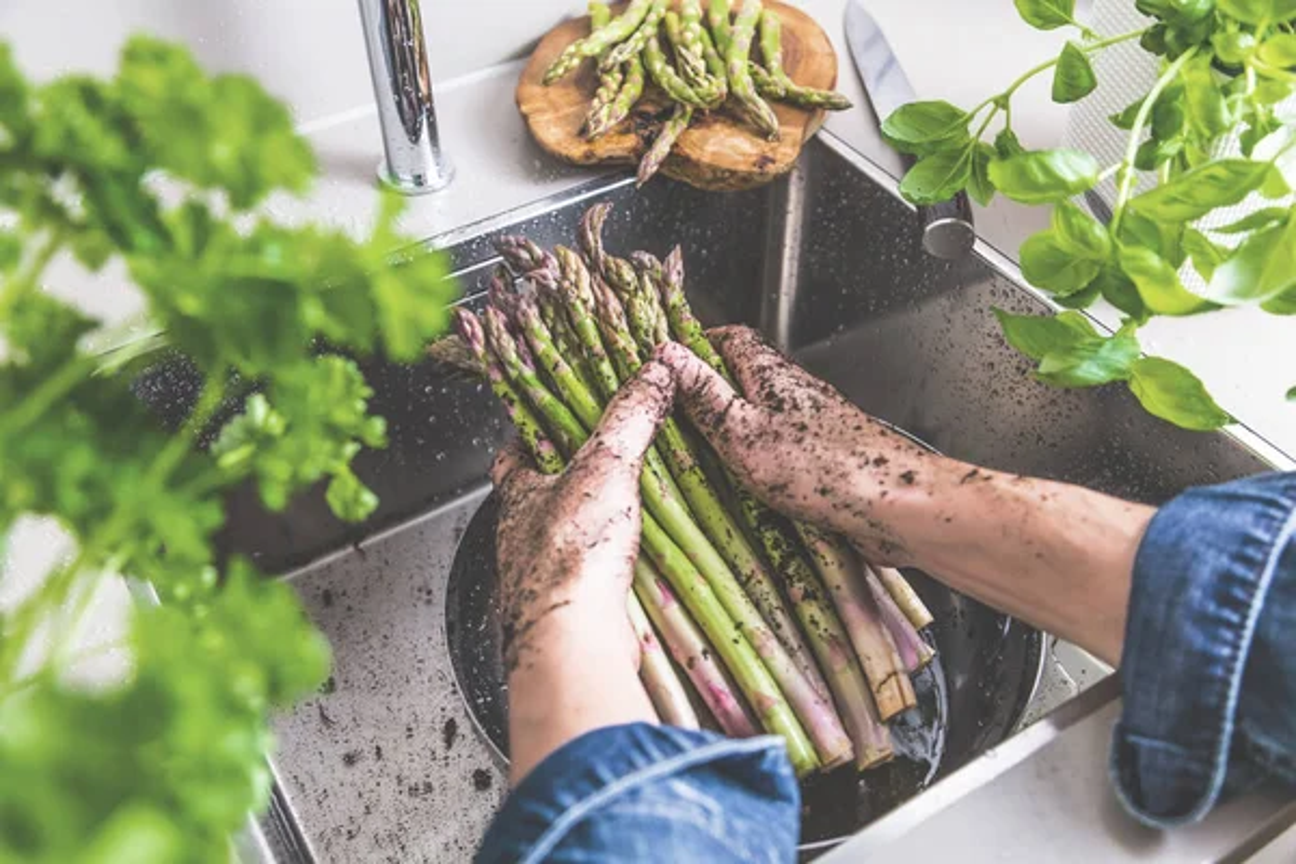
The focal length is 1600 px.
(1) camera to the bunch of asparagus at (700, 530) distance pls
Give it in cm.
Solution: Maybe 59.6 cm.
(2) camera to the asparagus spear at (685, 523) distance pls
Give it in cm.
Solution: Maybe 58.7 cm.
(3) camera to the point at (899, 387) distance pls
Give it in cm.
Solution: Maybe 69.6 cm.
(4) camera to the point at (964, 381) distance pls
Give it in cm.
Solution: Maybe 66.4 cm.
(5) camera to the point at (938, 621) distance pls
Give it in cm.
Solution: Maybe 62.7 cm.
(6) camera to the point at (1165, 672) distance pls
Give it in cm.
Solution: Maybe 45.3 cm.
